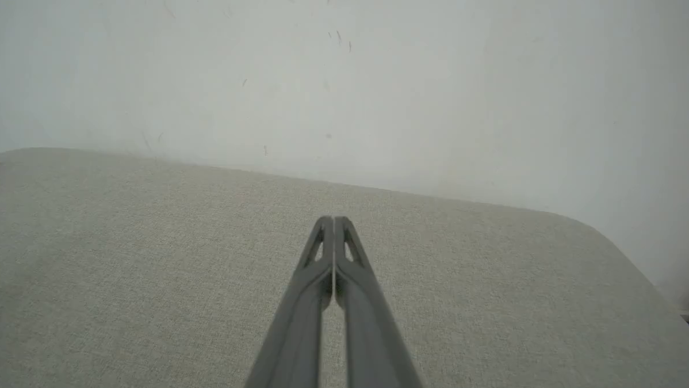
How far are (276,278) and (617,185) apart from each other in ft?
2.050

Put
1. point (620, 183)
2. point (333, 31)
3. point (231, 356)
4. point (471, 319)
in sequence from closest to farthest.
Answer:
1. point (231, 356)
2. point (471, 319)
3. point (333, 31)
4. point (620, 183)

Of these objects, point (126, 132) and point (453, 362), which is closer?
point (453, 362)

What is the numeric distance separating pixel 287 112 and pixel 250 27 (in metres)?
0.146

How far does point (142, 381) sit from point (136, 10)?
1.749 feet

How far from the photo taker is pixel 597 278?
13.35 inches

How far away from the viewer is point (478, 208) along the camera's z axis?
0.447 meters

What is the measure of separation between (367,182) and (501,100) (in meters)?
0.272

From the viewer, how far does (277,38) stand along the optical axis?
1.439ft

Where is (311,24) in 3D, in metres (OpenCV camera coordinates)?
(-0.050, -0.257, 0.421)

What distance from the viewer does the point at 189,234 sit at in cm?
31.7

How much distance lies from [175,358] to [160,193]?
24.7 centimetres

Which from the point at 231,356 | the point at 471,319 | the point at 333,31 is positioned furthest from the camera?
the point at 333,31

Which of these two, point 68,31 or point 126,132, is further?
point 126,132

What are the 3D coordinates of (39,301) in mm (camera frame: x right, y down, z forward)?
(-267, 94, 229)

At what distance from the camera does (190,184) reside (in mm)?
410

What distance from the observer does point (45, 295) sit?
235 millimetres

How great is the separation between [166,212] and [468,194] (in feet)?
1.704

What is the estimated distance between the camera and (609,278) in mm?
344

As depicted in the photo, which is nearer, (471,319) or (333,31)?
(471,319)

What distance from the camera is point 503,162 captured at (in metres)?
0.521

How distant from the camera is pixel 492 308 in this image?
0.280 m

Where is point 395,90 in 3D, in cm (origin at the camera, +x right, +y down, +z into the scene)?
(8.5, -17.1, 46.8)
